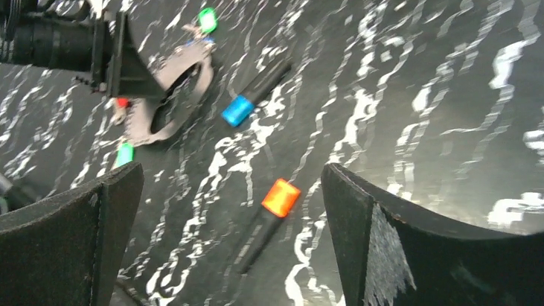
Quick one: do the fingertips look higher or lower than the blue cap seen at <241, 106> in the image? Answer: Lower.
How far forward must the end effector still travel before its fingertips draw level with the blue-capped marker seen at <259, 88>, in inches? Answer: 8.2 in.
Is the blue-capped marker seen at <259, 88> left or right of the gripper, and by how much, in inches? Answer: Right: 1.0 in.
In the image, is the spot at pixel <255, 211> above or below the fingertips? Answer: Below.
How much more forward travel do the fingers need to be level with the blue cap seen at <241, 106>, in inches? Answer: 7.5 in.
